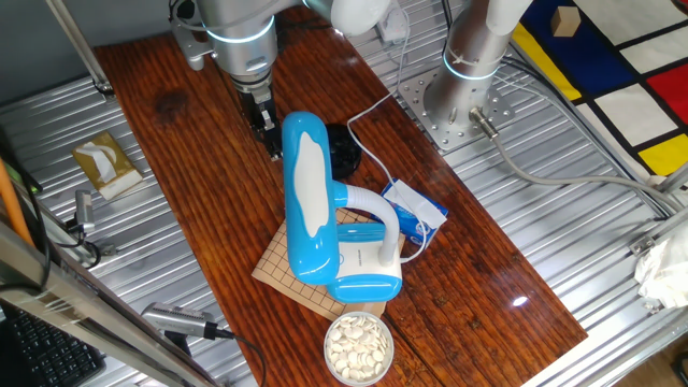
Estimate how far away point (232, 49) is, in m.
0.698
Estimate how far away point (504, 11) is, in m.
0.897
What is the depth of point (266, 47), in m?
0.714
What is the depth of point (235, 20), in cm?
64.6
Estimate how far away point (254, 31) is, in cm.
67.3
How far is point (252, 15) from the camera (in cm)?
64.9
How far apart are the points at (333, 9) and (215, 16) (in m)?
0.155
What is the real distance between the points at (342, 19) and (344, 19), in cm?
0.3
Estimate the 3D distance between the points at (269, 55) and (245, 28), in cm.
7.5
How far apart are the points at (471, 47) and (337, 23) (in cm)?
46.5
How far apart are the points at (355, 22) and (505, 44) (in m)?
0.497
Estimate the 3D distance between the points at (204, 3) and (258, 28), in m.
0.077
